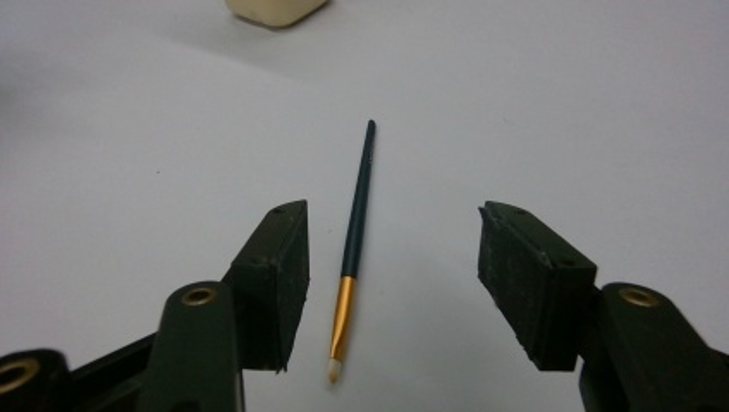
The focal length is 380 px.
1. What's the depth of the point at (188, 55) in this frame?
12.1 inches
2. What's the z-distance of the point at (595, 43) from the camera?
10.4 inches
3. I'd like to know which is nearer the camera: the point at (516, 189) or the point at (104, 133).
the point at (516, 189)
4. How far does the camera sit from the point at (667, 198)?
7.1 inches
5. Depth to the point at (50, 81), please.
11.9 inches
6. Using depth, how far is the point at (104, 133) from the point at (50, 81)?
4.1 inches
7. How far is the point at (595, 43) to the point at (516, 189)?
6.2 inches
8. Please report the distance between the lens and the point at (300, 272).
3.6 inches
